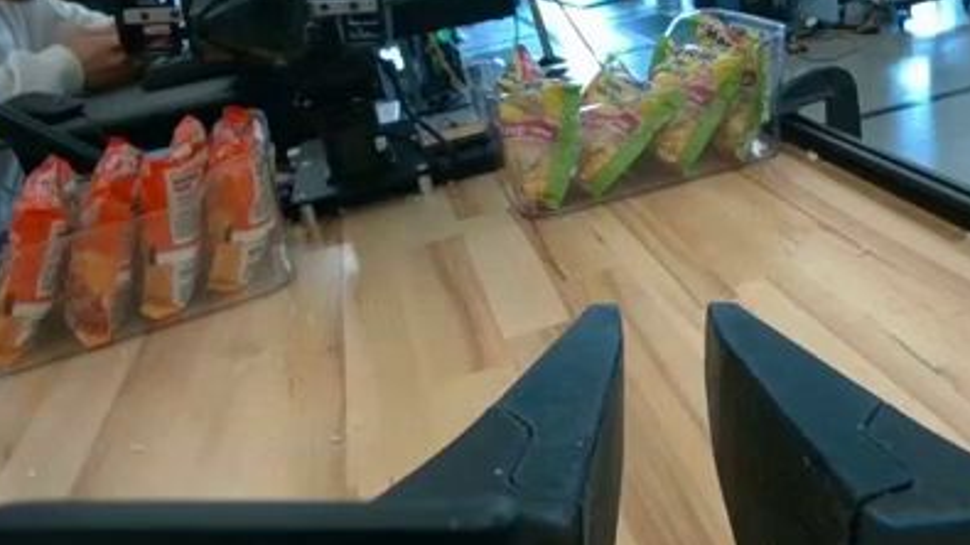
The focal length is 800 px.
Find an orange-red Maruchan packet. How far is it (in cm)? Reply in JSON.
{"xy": [42, 212], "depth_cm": 53.0}
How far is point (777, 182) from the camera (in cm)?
63.2
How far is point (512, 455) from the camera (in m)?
0.064
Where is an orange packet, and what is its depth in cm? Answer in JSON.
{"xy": [173, 168], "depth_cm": 55.5}
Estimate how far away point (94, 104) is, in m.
1.079
